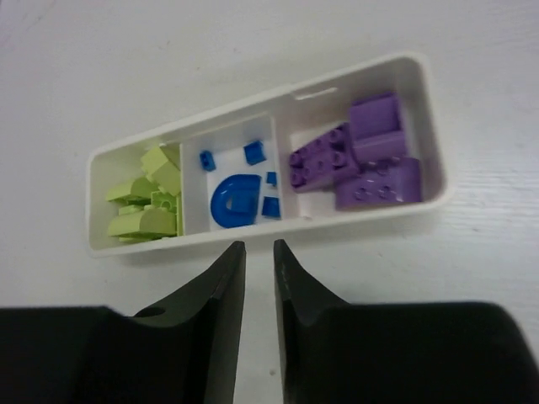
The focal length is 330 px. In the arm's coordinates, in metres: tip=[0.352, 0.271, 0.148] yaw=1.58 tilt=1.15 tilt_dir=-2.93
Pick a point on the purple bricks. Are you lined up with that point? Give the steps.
Purple bricks: pixel (363, 163)
Where the gripper would land if lowered vertically: (330, 261)
Offset right in the image ≈ 0.038 m
Offset up in the image ≈ 0.060 m
Image right, in the arm's axes = (cos(yaw), sin(yaw)) = (cos(1.58), sin(1.58)) = (-0.009, 1.000)
Image up, in the arm's axes = (-sin(yaw), cos(yaw)) = (-1.000, -0.009)
Move = offset right × image right + offset up × image up = 0.038 × (-0.009, 1.000) + 0.060 × (-1.000, -0.009) = (-0.060, 0.037) m
Target = tip + move = (0.352, 0.271) + (-0.060, 0.037) = (0.292, 0.308) m
Length of the move = √((-0.060)² + 0.037²) = 0.070 m
Lined up (within 0.02 m)? 0.070 ≥ 0.02, so no
